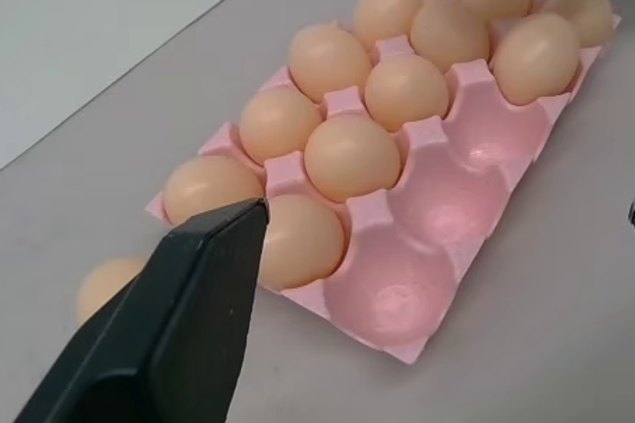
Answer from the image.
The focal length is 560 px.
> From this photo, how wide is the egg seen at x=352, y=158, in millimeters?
38 mm
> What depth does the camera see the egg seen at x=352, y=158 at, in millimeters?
226 mm
